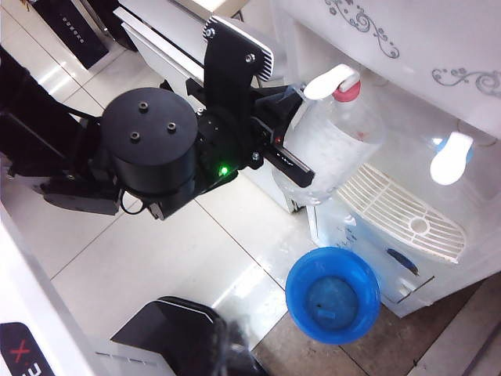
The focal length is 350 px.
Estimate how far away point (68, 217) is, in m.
1.30
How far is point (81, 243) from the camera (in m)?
1.25
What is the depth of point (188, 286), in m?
1.10
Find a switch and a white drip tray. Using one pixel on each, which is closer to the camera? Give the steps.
Switch: at (333, 81), depth ≈ 28.3 cm
White drip tray: at (391, 212), depth ≈ 45.2 cm
Compare the depths: 28.3 < 45.2
Answer: switch
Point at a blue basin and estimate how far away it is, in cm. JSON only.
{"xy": [333, 294], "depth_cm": 91.2}
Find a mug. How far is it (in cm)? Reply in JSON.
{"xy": [333, 144], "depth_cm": 31.5}
